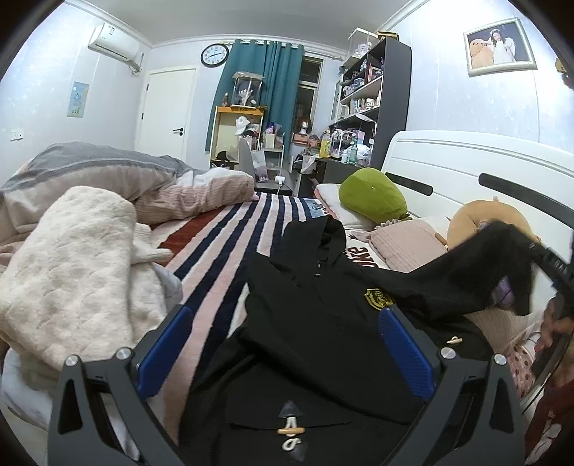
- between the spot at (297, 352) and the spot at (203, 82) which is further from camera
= spot at (203, 82)
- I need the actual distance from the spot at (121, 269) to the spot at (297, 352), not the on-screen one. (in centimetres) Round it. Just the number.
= 27
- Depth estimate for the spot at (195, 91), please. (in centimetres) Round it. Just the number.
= 249
